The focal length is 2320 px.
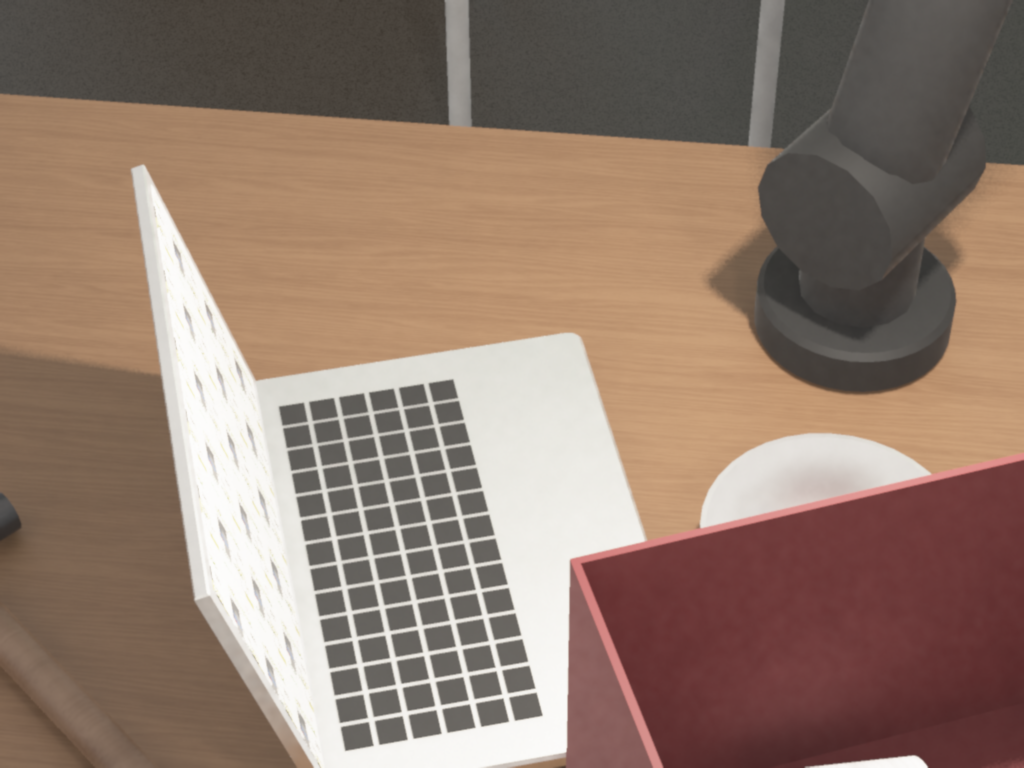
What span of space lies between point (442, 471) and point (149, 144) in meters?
0.38

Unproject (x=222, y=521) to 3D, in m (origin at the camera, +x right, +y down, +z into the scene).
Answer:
(-0.149, 0.071, 1.198)

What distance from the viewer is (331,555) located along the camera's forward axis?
1365mm

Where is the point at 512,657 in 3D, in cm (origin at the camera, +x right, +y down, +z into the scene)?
(0.0, 15.5, 131.3)

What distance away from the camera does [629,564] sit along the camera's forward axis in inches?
43.47

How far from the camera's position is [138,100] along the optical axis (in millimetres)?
3035

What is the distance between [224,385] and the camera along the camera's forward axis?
4.402 feet

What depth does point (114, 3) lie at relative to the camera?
10.427 feet

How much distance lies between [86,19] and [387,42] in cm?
41.5

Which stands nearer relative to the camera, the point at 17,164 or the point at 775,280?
the point at 775,280

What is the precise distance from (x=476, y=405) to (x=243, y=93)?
167.7cm

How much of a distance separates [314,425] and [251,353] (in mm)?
89

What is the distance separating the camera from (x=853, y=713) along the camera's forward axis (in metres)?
1.26

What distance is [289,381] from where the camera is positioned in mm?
1463

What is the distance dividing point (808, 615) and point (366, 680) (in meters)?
0.27

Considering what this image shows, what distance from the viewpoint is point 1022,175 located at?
1611mm

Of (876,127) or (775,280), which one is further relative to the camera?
(775,280)

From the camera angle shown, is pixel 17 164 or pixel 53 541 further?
pixel 17 164

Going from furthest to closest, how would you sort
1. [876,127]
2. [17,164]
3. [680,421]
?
[17,164] → [680,421] → [876,127]

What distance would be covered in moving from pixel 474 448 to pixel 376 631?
151 millimetres

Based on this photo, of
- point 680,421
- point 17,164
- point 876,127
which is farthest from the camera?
point 17,164

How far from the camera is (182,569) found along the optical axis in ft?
4.51

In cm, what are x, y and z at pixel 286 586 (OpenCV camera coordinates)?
(-12.9, 11.6, 132.4)
